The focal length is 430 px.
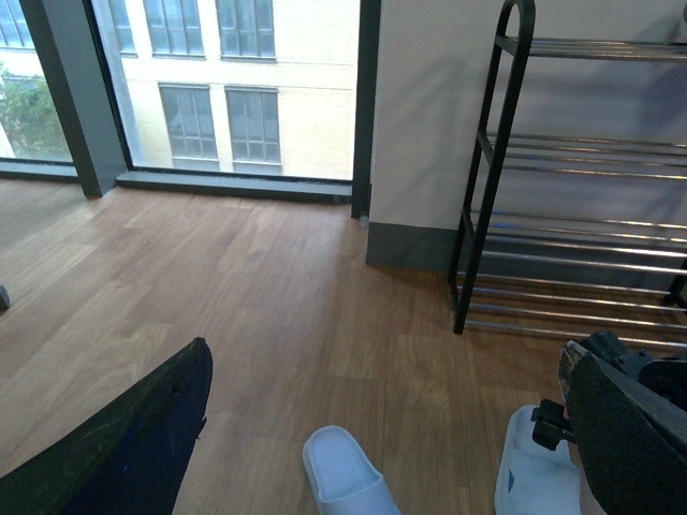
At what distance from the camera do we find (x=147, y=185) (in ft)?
4.896

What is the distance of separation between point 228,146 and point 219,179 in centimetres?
12.6

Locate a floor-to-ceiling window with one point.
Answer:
(216,87)

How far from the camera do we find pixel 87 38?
1.295 m

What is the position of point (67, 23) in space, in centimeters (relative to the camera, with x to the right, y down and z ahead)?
(-79.2, -68.5, 121.7)

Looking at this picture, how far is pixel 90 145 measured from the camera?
1375 mm

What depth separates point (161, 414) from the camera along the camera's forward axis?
7.6 cm

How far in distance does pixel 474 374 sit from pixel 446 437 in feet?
0.485

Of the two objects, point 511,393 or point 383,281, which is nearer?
point 511,393

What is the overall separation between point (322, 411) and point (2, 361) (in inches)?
24.13

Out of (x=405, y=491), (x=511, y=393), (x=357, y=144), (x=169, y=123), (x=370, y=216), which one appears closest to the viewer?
(x=405, y=491)

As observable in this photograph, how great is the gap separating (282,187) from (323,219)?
0.815 feet

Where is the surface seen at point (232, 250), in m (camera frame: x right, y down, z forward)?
(-0.292, -0.029, 1.132)

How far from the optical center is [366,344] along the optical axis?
0.825 m

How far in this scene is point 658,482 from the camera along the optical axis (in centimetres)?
7.0

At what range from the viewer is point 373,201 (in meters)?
0.983

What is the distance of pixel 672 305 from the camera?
925 mm

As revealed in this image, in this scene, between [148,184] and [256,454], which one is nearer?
[256,454]
